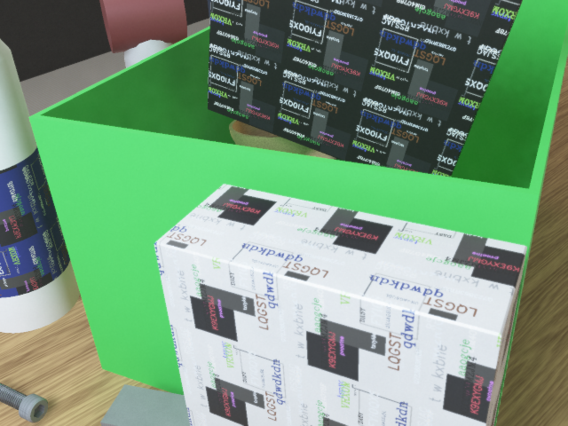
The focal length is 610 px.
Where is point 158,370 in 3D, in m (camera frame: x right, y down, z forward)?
(-0.096, 0.120, 0.462)

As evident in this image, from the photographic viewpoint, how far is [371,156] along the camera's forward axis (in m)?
0.445

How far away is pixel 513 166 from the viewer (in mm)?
677

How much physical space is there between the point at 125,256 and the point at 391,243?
0.695ft

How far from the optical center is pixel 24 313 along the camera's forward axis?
0.530 metres

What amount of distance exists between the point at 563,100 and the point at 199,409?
2.661 ft

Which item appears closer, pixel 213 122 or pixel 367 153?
pixel 367 153

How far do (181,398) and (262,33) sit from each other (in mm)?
260

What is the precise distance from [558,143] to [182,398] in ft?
2.028

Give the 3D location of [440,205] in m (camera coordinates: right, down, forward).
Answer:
(0.075, -0.004, 0.289)

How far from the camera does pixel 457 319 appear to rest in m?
0.221

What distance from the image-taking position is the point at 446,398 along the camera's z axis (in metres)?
0.240

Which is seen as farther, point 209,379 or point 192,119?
point 192,119

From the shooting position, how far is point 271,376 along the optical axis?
28.5cm

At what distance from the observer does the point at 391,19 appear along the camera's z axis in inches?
14.74

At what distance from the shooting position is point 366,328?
241 millimetres

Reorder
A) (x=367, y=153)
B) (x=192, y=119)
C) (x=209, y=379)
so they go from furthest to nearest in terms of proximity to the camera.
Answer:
(x=192, y=119), (x=367, y=153), (x=209, y=379)

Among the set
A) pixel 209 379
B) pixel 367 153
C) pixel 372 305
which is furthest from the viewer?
pixel 367 153

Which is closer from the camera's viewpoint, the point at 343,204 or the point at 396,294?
the point at 396,294

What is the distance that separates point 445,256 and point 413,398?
0.195 feet

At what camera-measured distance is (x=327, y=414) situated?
279 mm

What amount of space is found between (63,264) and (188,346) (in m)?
0.285

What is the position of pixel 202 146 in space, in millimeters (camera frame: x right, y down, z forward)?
(-45, -36, 333)
